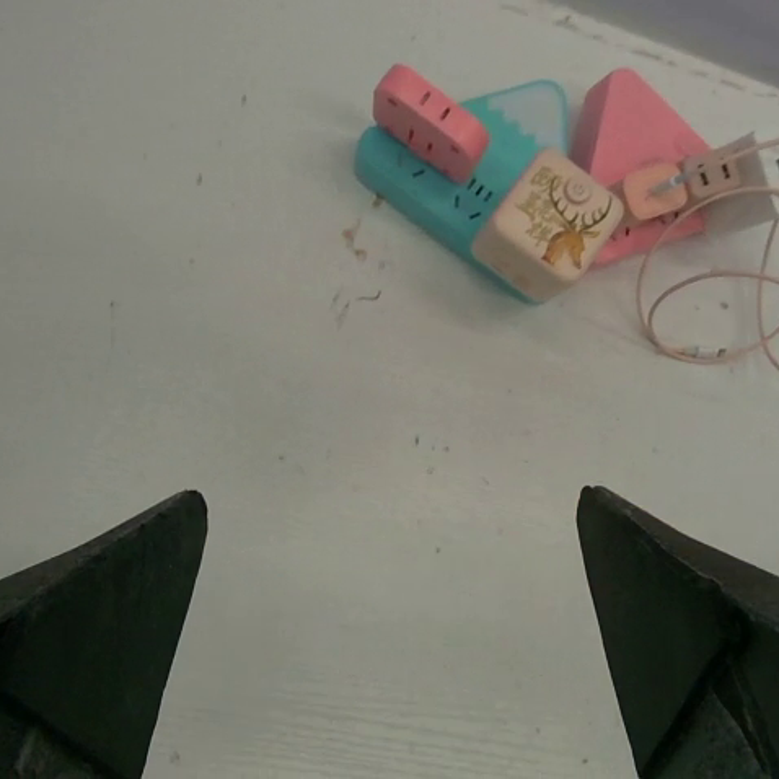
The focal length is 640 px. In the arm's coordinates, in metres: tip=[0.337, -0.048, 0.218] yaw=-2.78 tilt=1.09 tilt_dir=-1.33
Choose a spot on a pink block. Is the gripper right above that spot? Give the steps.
Pink block: pixel (440, 131)
Where the gripper would land: (314, 523)
Offset right in the image ≈ 0.048 m
Offset up in the image ≈ 0.194 m
Image right, in the arm's axes = (cos(yaw), sin(yaw)) = (cos(-2.78), sin(-2.78)) = (-0.935, -0.354)
Image up, in the arm's axes = (-sin(yaw), cos(yaw)) = (0.354, -0.935)
Move = offset right × image right + offset up × image up = 0.048 × (-0.935, -0.354) + 0.194 × (0.354, -0.935) = (0.024, -0.198) m
Goal = tip + move = (0.337, -0.048) + (0.024, -0.198) = (0.361, -0.246) m
Distance to move = √(0.024² + (-0.198)²) = 0.199 m
Lined up (within 0.02 m)? 0.199 ≥ 0.02, so no
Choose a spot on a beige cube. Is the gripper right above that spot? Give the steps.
Beige cube: pixel (545, 233)
Where the gripper would land: (314, 523)
Offset right in the image ≈ 0.101 m
Offset up in the image ≈ 0.143 m
Image right, in the arm's axes = (cos(yaw), sin(yaw)) = (cos(-2.78), sin(-2.78)) = (-0.935, -0.354)
Image up, in the arm's axes = (-sin(yaw), cos(yaw)) = (0.354, -0.935)
Move = offset right × image right + offset up × image up = 0.101 × (-0.935, -0.354) + 0.143 × (0.354, -0.935) = (-0.044, -0.169) m
Goal = tip + move = (0.337, -0.048) + (-0.044, -0.169) = (0.293, -0.217) m
Distance to move = √((-0.044)² + (-0.169)²) = 0.175 m
Lined up (within 0.02 m)? 0.175 ≥ 0.02, so no
